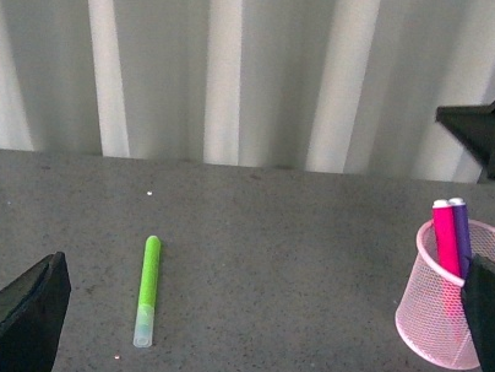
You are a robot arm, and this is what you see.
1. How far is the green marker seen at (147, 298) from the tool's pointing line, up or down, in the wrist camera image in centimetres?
down 25.6
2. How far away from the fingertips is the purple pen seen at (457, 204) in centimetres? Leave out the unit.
31.5
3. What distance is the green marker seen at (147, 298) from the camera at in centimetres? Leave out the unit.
44.9
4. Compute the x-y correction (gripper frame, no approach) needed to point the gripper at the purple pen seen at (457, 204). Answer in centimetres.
right 17.2, down 13.5
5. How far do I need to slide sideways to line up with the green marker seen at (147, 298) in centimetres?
left 7.2
